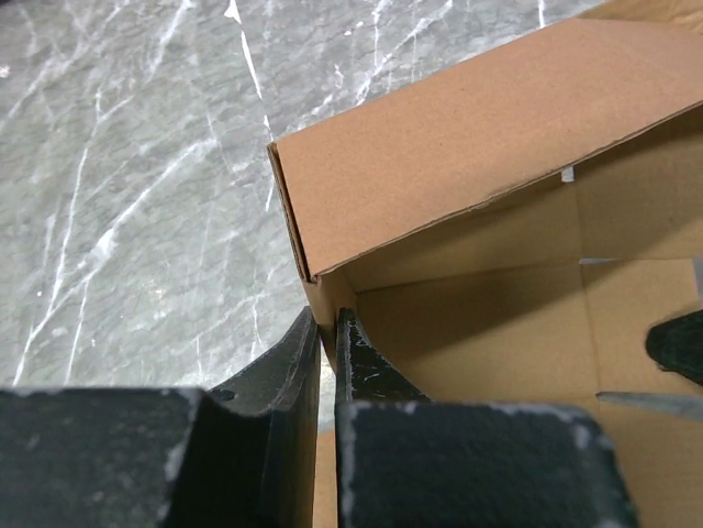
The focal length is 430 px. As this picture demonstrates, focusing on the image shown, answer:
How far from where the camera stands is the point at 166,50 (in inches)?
11.94

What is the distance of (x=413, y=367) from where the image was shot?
206 mm

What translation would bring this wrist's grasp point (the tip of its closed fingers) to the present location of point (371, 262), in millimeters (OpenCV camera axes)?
(17, -20, 63)

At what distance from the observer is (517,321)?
0.206 metres

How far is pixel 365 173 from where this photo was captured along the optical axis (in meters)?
0.133

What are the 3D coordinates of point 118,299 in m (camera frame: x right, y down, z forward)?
(-0.131, 0.019, 0.242)

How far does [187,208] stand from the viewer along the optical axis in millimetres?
256

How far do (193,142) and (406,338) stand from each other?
18.1 cm

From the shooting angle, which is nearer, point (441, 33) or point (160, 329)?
point (160, 329)

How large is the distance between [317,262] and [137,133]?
227mm

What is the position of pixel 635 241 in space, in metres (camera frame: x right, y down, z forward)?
(0.128, -0.011, 0.191)

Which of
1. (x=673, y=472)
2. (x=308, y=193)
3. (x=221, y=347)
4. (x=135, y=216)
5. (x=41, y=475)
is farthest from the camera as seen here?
(x=135, y=216)

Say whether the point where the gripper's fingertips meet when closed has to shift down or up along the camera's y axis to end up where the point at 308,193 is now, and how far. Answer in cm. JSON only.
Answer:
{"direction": "up", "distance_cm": 4.0}

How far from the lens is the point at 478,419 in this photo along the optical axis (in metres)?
0.032

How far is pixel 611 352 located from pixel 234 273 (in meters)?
0.192

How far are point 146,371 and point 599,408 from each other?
22.3cm

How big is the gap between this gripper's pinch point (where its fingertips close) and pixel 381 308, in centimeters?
7.2

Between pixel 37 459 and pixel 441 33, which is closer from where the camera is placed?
pixel 37 459

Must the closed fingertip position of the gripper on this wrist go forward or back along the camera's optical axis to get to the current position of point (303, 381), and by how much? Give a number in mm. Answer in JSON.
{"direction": "back", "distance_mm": 63}

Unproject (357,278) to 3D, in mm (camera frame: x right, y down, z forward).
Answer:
(4, 6, 217)

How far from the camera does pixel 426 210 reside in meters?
0.121

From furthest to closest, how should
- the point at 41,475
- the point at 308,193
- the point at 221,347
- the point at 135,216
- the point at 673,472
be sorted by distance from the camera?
the point at 135,216, the point at 221,347, the point at 673,472, the point at 308,193, the point at 41,475

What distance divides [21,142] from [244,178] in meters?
0.167

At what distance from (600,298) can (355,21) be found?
9.14 inches

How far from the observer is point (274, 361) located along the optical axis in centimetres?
9.5

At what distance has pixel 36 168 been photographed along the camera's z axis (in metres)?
0.281

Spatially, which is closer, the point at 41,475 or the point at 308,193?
the point at 41,475
